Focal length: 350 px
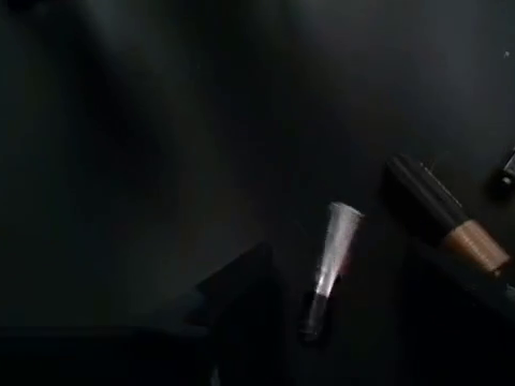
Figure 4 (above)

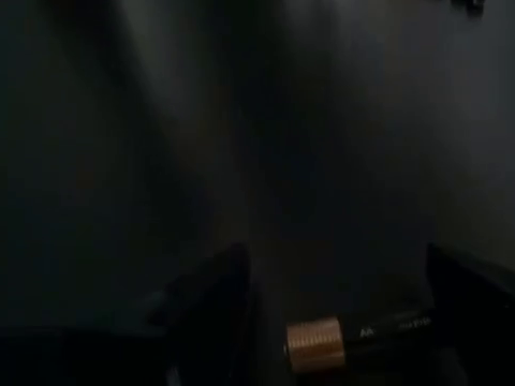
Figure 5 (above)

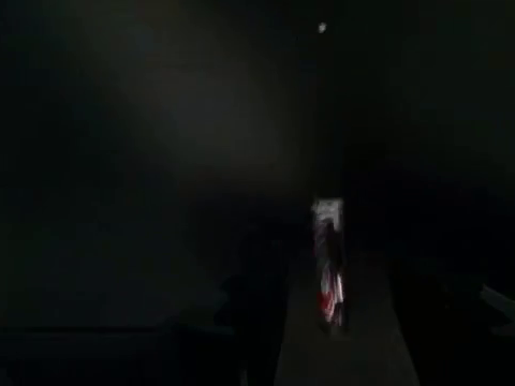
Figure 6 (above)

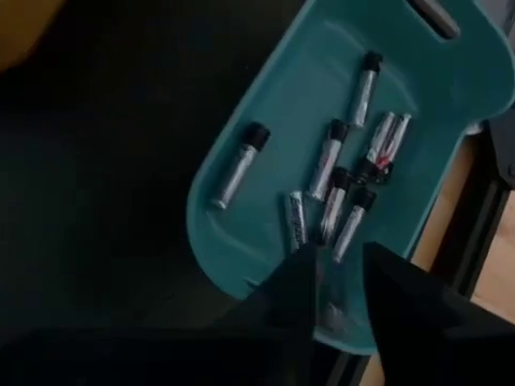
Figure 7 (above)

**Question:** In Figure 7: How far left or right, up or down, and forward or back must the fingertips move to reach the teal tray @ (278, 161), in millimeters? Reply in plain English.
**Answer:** The move that takes the tool tip to the teal tray @ (278, 161), in its own frame, is 23 millimeters to the left, 10 millimeters up and 74 millimeters forward.

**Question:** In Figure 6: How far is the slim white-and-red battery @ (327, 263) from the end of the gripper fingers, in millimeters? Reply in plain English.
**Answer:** Measured at the fingertips, my distance to the slim white-and-red battery @ (327, 263) is 8 millimeters.

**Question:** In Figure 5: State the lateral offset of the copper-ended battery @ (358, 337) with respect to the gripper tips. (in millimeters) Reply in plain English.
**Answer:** Centering the tool tip on the copper-ended battery @ (358, 337) calls for a sideways translation of 7 millimeters to the right.

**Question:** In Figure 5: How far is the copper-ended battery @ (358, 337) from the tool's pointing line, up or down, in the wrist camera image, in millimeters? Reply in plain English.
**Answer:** Measured in the wrist cam image, the copper-ended battery @ (358, 337)'s vertical distance from the end effector's aim line is 22 millimeters down.

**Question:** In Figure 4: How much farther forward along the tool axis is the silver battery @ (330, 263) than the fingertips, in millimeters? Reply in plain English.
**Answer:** For the fingertips to be even with the silver battery @ (330, 263), the arm must advance 7 millimeters.

